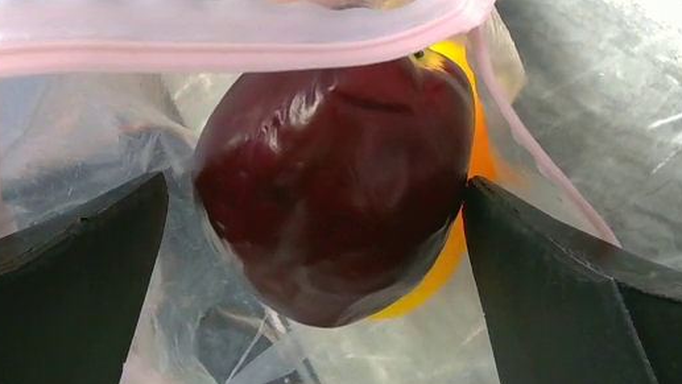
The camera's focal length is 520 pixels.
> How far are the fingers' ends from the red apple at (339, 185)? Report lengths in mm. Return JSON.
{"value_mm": 32}
